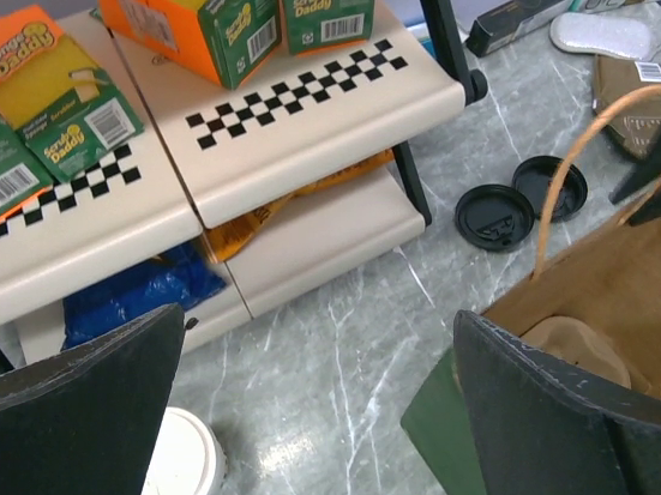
How far from the camera would you say the spot at pixel <457, 112> is? Measure in m. Just the number.

0.386

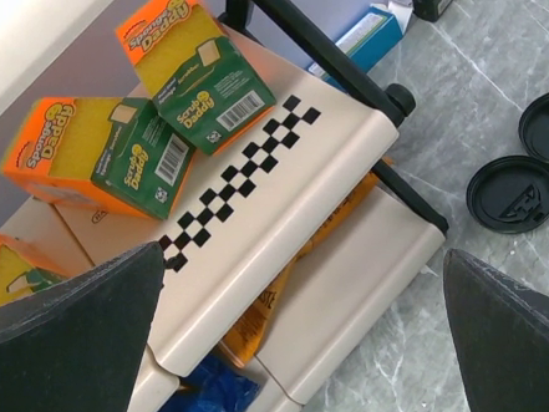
How far from the camera would you say the spot at pixel <161, 26> is? Measure in m. Just the number.

0.385

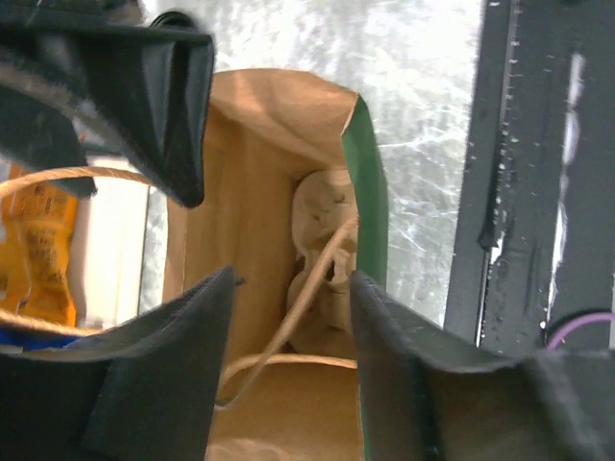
How far from the camera would you say the spot at pixel <485, 302> is? Measure in m. Just the number.

0.416

